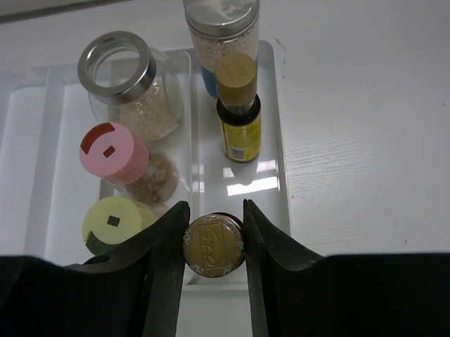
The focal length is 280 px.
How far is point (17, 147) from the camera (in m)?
0.35
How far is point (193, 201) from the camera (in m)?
0.31
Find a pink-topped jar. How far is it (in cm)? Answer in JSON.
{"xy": [113, 154], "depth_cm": 21.9}
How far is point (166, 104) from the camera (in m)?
0.28
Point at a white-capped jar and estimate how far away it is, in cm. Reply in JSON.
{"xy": [223, 26], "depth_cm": 20.0}
